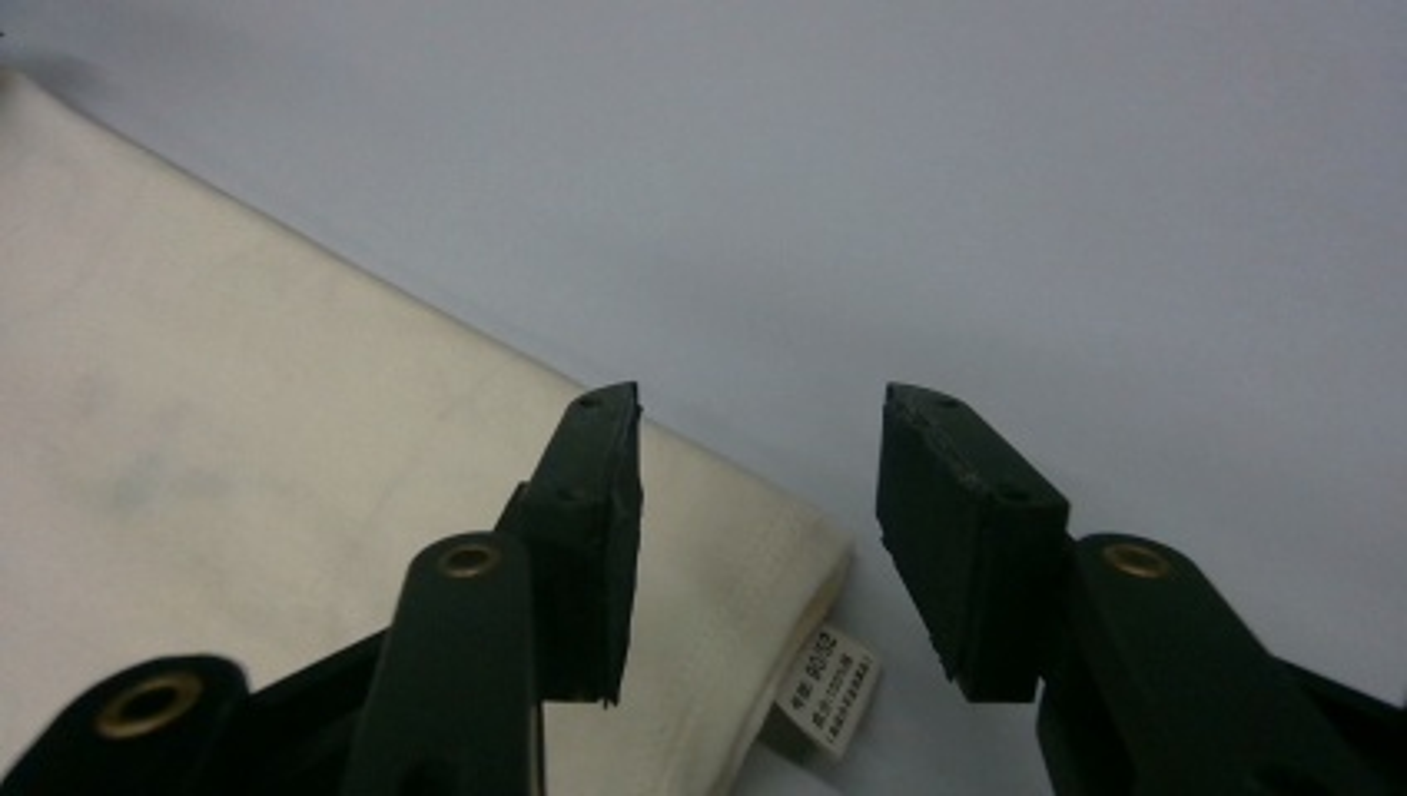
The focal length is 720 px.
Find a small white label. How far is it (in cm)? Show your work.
Location: (827, 688)
Endpoints: (804, 732), (854, 642)
Size in the image = √((854 - 804)² + (732 - 642)²) = 103 px
Actual size ≈ 1.7 cm
Depth = focal length · actual size / size in the image = 720 · 1.7 / 103 = 11.9 cm
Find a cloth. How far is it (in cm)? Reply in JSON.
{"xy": [267, 426], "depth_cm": 15.5}
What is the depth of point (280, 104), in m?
0.200
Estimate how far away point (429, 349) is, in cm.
15.8
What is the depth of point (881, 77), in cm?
17.8
